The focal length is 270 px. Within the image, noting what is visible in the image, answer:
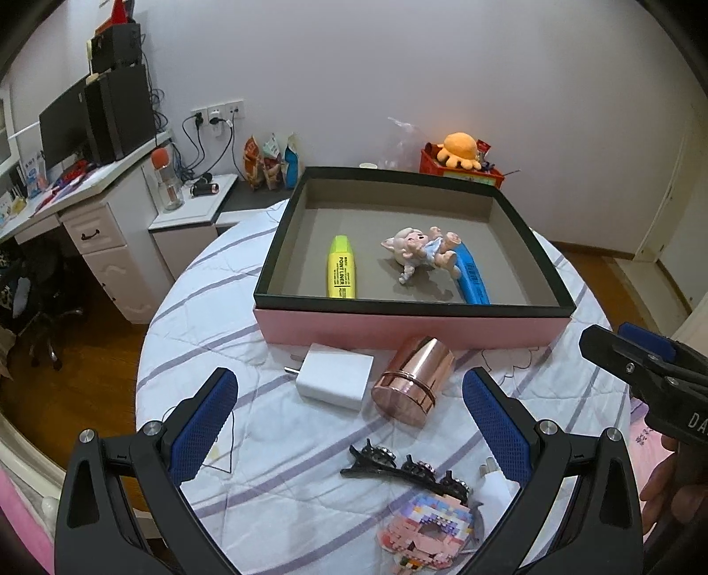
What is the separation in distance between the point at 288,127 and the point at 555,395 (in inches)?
47.41

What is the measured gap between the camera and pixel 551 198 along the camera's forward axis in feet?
4.07

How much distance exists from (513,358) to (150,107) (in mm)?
1382

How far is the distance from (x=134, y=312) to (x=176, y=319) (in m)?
1.10

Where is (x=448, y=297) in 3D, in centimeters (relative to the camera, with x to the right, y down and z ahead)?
(10.3, 0.6, 26.4)

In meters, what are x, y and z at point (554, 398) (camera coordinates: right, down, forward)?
(0.192, 0.100, 0.185)

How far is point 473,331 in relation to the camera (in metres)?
0.21

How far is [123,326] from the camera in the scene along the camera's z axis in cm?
104.1

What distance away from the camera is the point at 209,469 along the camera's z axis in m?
0.15

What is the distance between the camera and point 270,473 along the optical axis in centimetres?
15.2

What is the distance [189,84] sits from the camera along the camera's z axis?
75.9 cm

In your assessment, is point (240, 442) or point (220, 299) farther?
point (220, 299)

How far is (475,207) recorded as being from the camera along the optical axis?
1.191 feet

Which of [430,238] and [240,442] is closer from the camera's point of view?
[240,442]

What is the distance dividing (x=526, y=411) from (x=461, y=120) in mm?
1275

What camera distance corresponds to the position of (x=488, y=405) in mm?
81

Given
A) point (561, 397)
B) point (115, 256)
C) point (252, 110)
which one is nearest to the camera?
point (561, 397)

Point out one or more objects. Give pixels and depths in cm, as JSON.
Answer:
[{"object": "round table", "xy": [212, 310], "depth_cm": 24.5}, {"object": "pink box", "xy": [412, 329], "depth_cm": 20.4}, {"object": "blue highlighter", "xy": [474, 279], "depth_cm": 26.1}, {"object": "white plug", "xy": [493, 480], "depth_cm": 13.5}, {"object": "black hair clips", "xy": [393, 471], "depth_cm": 15.1}, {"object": "rose-gold canister", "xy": [414, 381], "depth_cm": 16.7}]
